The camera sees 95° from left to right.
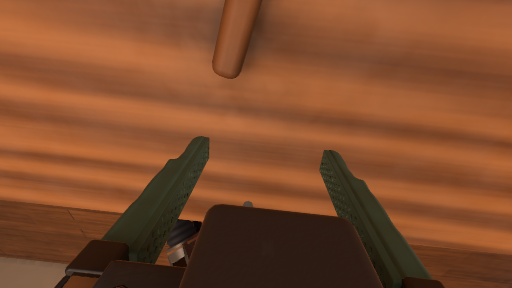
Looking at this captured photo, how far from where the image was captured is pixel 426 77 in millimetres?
179

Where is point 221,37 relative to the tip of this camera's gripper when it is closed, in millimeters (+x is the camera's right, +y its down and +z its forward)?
(-29, -76, -17)

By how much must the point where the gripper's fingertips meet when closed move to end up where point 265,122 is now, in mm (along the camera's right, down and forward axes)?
(2, -27, 46)

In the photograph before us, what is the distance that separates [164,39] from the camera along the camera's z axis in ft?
0.574

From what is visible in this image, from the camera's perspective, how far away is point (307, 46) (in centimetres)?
17.1

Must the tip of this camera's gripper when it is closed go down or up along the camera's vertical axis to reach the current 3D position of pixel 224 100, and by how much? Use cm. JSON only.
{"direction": "up", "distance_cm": 4.5}

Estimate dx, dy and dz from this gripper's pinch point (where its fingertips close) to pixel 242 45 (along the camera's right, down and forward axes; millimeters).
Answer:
(-16, -72, -15)

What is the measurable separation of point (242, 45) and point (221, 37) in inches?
0.56

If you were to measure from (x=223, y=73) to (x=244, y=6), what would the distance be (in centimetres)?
4.5

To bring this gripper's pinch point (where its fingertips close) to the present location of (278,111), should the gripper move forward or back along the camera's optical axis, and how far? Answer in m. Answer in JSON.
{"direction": "forward", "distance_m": 0.038}

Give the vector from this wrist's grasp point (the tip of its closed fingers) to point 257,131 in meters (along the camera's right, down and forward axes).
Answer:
(-0.005, -0.019, 0.053)

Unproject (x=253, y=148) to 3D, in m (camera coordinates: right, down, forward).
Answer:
(-0.003, 0.005, 0.234)

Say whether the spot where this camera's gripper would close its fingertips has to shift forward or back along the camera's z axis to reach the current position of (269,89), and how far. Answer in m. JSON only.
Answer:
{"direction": "forward", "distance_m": 0.026}

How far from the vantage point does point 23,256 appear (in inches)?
90.53

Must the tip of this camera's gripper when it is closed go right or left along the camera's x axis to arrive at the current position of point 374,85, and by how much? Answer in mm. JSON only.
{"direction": "right", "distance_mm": 87}

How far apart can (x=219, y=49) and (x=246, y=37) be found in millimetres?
20

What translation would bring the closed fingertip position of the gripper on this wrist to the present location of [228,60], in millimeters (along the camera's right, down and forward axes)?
(-25, -64, -9)

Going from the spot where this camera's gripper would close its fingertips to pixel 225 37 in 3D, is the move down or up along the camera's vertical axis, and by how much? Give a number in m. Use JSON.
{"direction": "up", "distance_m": 0.076}

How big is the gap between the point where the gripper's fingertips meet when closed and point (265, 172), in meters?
0.089

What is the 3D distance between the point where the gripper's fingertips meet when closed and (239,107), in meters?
0.059
